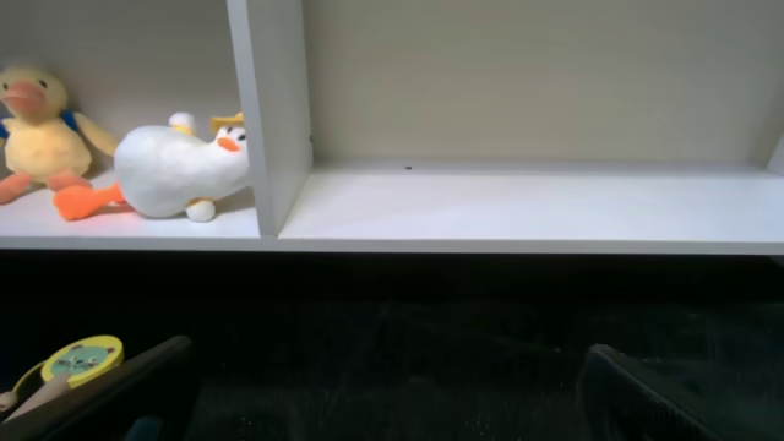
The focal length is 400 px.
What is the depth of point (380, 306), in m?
0.372
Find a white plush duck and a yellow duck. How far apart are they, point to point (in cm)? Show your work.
White plush duck: pixel (180, 172), depth ≈ 32.4 cm
Yellow duck: pixel (47, 153), depth ≈ 37.7 cm
Gap in the image plane ≈ 15.7 cm
Depth gap = 37.7 - 32.4 = 5.3 cm
Straight-line distance = √(gap in the image plane² + depth gap²) = √(15.7² + 5.3²) = 16.6 cm
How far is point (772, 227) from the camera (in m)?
0.352
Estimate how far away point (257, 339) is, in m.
0.337
